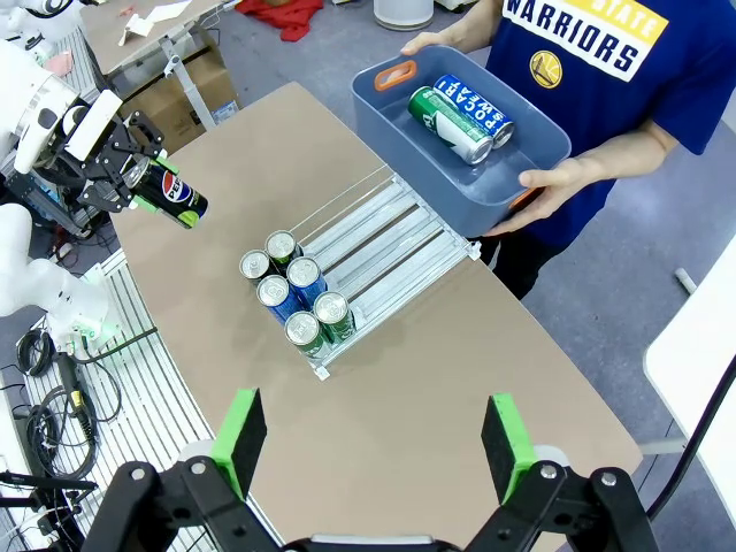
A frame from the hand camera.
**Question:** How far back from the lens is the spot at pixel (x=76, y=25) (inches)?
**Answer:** approx. 65.5 inches

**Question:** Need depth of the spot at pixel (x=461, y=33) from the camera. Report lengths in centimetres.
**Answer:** approx. 63.7 centimetres

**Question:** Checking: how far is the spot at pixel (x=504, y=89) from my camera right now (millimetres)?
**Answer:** approx. 553 millimetres

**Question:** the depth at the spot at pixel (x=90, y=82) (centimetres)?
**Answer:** approx. 135.6 centimetres

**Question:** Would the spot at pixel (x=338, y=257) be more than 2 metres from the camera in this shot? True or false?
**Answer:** false

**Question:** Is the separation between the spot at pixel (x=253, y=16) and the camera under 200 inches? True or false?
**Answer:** true

